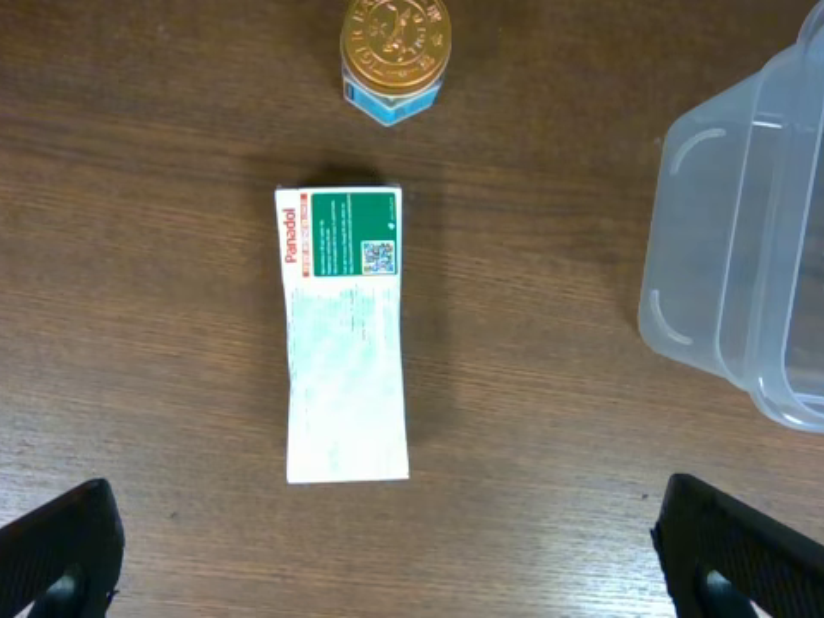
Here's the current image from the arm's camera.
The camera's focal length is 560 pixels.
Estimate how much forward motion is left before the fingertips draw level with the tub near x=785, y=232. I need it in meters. 0.090
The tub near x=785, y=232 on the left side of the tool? nope
